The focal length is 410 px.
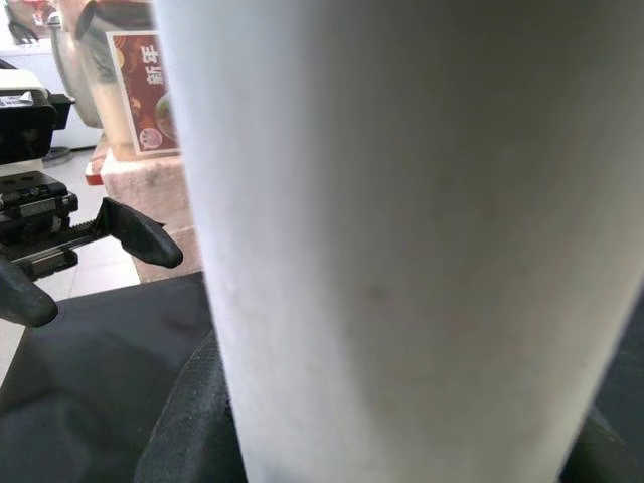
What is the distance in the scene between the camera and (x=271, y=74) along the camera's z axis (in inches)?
1.62

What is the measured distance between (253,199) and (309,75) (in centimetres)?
1.5

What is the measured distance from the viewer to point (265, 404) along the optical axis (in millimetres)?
61

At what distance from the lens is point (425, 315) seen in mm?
49

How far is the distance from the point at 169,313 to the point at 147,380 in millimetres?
80

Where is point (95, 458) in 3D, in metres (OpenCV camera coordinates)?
(-0.142, 0.133, 0.247)

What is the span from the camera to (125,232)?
0.914 ft

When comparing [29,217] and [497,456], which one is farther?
[29,217]

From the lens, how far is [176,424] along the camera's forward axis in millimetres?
60

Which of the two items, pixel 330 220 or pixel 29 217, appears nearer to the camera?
pixel 330 220

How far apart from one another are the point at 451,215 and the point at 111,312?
0.398 meters

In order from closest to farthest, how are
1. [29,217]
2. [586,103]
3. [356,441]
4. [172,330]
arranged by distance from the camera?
1. [586,103]
2. [356,441]
3. [29,217]
4. [172,330]

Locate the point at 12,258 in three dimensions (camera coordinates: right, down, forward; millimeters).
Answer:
(-190, 11, 242)

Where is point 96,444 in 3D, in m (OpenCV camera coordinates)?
(-0.146, 0.128, 0.255)

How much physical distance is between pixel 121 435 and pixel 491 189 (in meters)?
0.294

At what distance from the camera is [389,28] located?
3.8 cm

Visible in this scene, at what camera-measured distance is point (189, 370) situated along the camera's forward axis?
69mm

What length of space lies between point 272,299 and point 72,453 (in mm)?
278

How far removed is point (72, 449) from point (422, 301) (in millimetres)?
293

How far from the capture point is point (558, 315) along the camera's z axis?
5.1cm

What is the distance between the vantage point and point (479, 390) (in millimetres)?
55

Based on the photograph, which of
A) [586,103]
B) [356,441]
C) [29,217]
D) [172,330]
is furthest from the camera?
[172,330]

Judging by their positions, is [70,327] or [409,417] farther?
[70,327]
